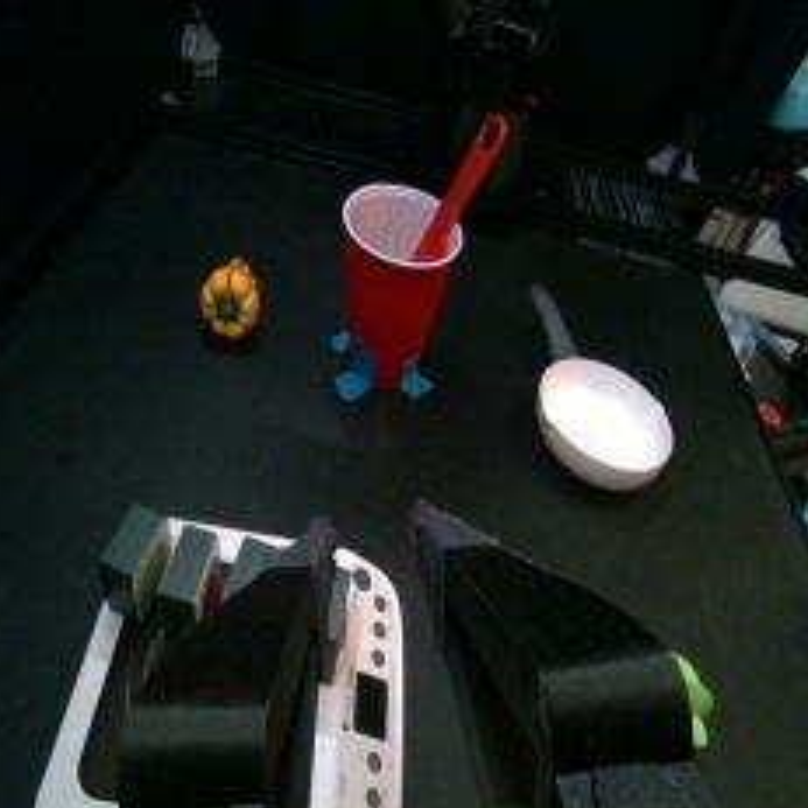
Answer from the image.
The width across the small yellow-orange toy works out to 5.3 cm.
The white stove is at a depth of 30.0 cm.
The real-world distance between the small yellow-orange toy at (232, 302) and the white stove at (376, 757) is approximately 32.5 cm.
